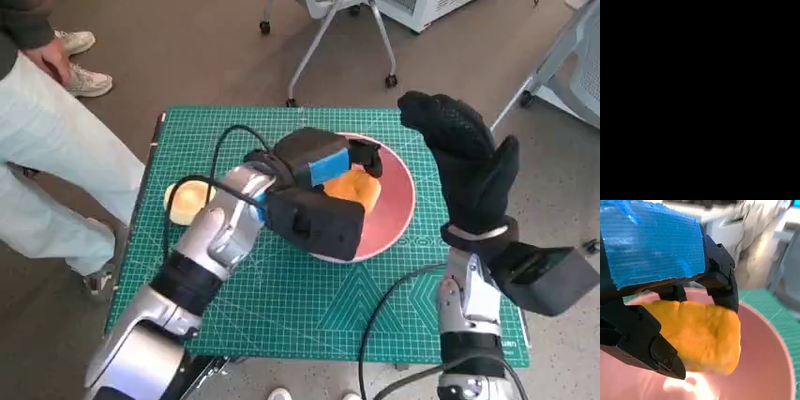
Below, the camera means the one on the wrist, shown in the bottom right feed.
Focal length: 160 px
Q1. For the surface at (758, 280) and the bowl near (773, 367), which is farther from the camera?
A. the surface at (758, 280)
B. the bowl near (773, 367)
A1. A

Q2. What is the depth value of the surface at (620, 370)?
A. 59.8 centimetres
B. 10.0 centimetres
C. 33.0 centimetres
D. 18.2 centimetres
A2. D

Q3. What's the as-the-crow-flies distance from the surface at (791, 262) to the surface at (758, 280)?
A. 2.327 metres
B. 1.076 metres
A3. B

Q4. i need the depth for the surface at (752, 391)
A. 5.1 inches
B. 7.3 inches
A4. B

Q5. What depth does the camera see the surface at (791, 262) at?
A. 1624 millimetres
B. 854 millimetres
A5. B

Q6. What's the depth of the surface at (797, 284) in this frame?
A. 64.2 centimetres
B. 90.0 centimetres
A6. B

